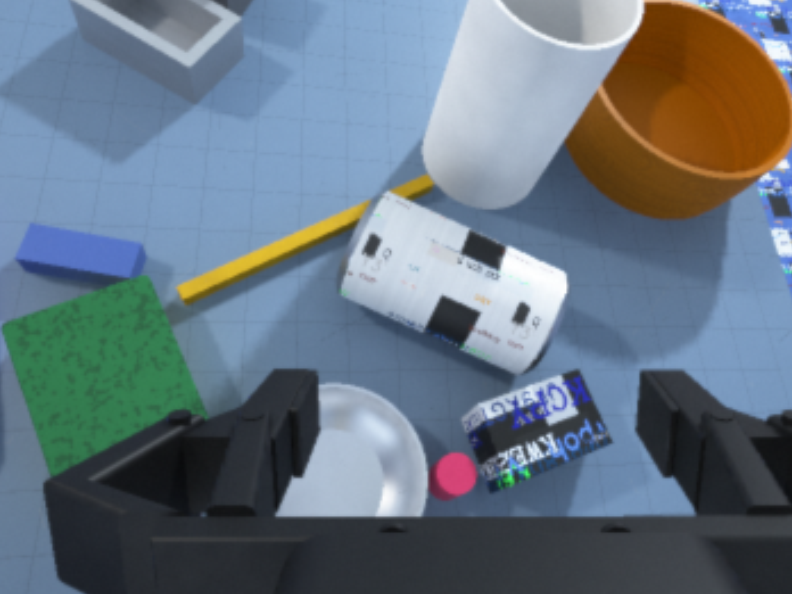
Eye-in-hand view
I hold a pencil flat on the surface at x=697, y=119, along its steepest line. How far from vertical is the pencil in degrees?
90 deg

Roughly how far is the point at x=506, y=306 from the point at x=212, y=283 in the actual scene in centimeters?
16.7 cm

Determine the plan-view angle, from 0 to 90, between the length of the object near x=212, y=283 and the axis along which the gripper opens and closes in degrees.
34 deg

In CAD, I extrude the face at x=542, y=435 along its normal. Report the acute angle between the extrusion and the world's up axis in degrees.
0 deg

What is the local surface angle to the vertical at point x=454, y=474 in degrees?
89 deg

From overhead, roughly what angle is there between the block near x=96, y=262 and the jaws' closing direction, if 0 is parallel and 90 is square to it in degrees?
5 deg

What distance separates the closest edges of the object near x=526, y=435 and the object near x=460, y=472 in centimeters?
1.1 cm

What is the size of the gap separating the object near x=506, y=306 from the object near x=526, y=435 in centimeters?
0.8 cm

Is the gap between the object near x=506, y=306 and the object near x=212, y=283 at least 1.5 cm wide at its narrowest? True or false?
false

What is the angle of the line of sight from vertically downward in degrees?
25 deg

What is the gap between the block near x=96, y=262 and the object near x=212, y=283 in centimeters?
2.3 cm

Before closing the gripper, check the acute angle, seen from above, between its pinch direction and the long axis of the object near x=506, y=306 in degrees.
21 deg

